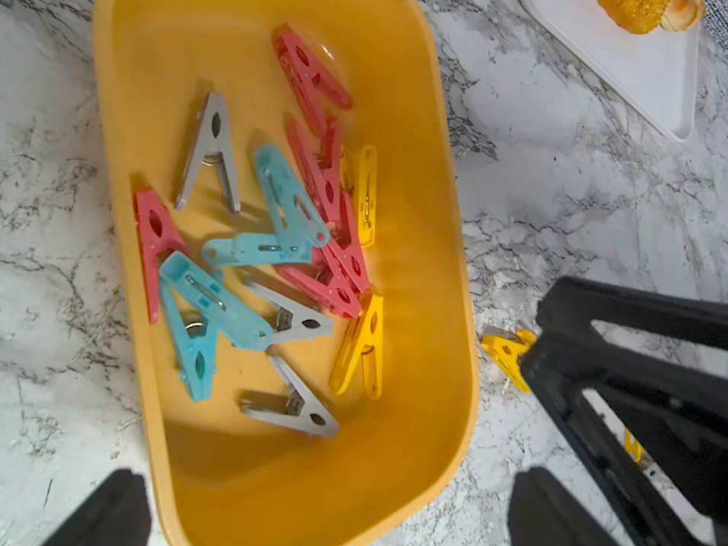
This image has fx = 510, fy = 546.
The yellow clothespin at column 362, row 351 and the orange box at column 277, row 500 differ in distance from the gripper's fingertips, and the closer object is the orange box.
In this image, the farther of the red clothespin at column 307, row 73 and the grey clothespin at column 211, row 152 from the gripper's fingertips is the red clothespin.
